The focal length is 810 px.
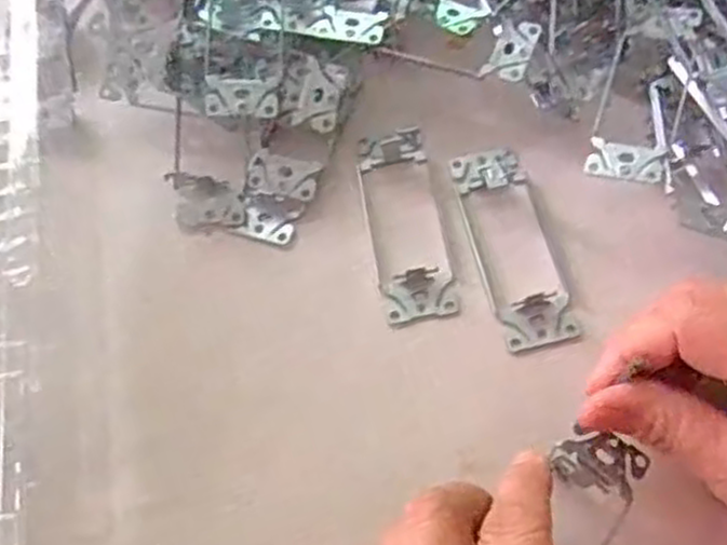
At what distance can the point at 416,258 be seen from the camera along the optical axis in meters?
0.378

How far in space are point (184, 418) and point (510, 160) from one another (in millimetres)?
196

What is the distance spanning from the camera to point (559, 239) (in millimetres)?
379

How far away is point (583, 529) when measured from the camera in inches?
12.57

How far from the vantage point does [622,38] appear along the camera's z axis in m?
0.393

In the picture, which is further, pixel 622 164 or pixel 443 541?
pixel 622 164

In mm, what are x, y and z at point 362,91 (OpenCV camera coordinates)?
(0, -95, 428)

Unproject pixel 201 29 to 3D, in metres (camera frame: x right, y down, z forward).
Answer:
(-0.079, -0.119, 0.405)

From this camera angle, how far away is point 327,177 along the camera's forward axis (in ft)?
1.317

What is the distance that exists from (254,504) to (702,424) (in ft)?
0.594

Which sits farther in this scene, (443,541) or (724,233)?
(724,233)

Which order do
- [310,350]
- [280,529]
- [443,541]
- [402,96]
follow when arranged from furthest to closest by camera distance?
1. [402,96]
2. [310,350]
3. [280,529]
4. [443,541]

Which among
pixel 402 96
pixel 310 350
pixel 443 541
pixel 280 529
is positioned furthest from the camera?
pixel 402 96

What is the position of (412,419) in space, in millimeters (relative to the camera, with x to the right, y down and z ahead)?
(21, 63, 348)

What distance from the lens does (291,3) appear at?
40.6 centimetres

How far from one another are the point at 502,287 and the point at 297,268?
0.097 metres

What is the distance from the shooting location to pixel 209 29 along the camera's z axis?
405mm

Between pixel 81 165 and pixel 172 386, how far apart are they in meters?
0.134

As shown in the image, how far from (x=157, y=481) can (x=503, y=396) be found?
0.151 m

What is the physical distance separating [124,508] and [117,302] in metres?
0.097

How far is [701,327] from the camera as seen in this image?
272 mm

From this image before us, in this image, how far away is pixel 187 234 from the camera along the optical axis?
15.85 inches

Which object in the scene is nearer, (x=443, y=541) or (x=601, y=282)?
(x=443, y=541)
